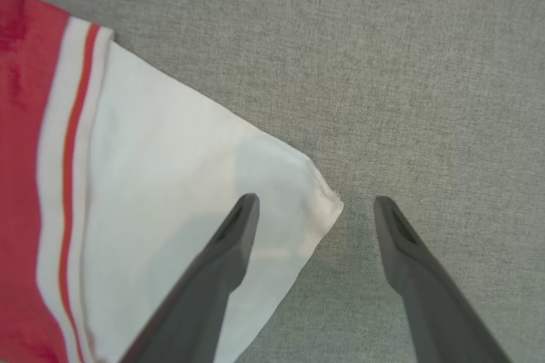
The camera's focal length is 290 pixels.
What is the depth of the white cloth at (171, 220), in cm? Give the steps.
Actual size: about 13.2 cm
Endpoints: (93, 355), (234, 114)
Size in pixels = sqrt((234 - 93)^2 + (355 - 114)^2) = 279 px
Depth = focal length * actual size / size in pixels = 290 * 13.2 / 279 = 13.7 cm
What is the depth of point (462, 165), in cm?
14.1
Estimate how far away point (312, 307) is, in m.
0.140
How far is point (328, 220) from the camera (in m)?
0.136
